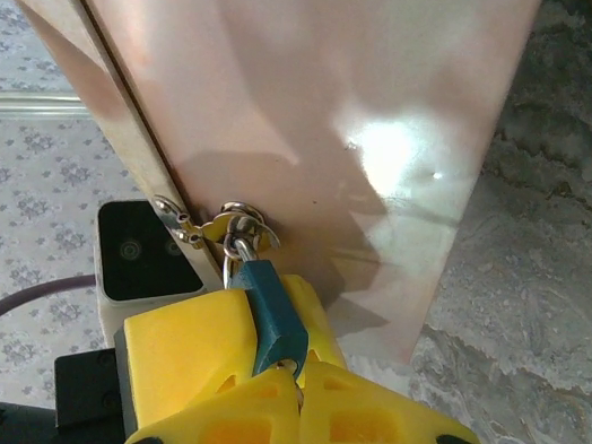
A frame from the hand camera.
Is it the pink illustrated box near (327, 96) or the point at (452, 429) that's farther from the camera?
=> the pink illustrated box near (327, 96)
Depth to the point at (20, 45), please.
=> 63 centimetres
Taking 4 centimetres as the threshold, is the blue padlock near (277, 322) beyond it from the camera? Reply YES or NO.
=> YES
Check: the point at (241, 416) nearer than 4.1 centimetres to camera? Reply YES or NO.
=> NO
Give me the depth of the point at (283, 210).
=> 12 centimetres
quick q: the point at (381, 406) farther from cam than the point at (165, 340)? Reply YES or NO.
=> NO
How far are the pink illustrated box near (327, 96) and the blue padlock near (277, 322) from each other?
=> 5 centimetres
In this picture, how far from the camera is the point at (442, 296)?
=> 30 centimetres
